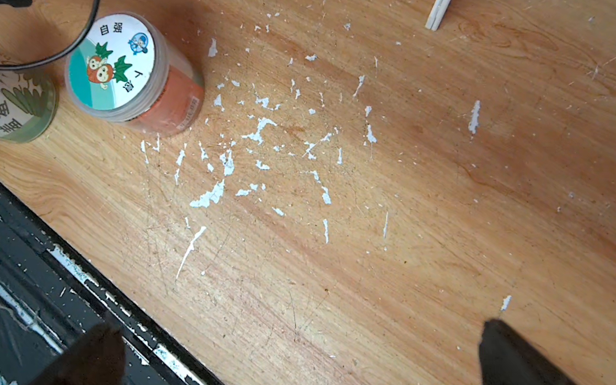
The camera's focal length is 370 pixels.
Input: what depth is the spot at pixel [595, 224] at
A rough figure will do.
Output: About 0.30 m
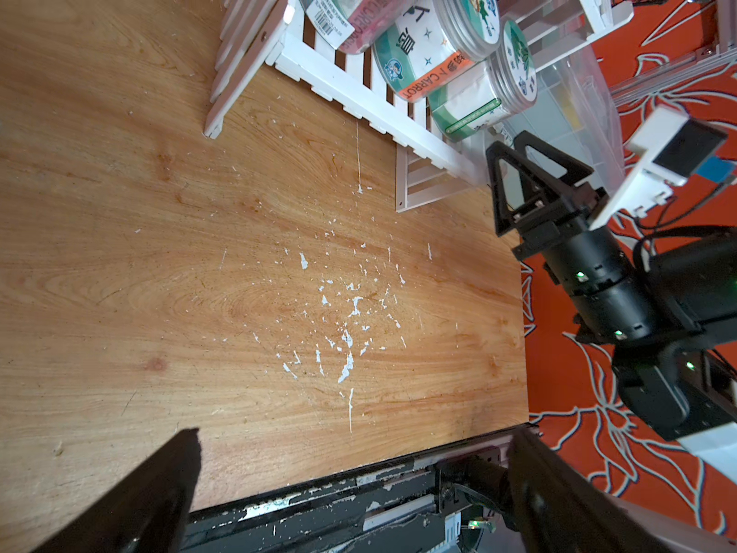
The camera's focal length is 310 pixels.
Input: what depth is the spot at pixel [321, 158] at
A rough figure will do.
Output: About 0.40 m
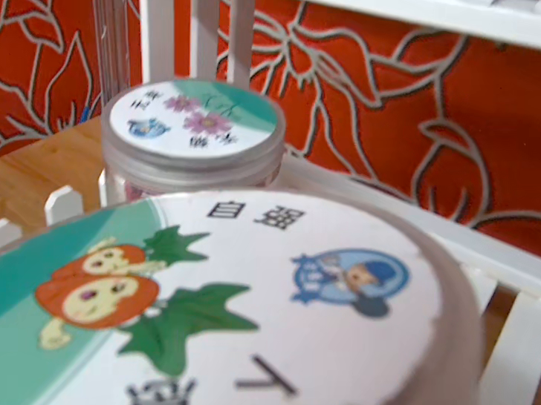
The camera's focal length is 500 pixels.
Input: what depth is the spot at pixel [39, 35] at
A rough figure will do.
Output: About 0.64 m
